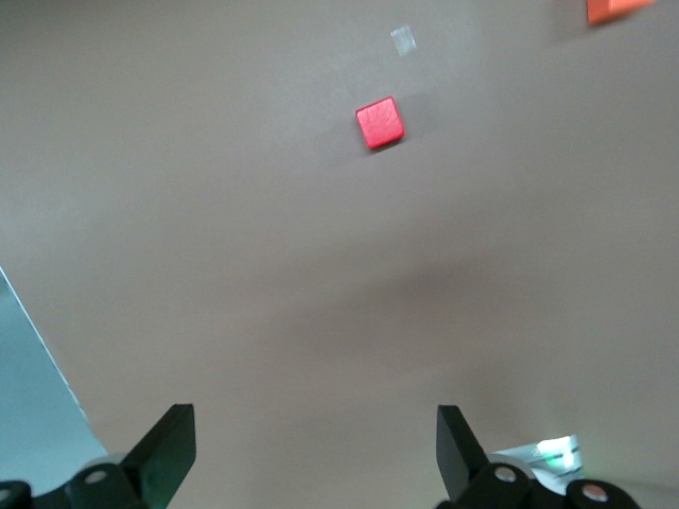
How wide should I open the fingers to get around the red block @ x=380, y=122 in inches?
1.9 inches
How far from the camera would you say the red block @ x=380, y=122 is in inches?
19.6 inches
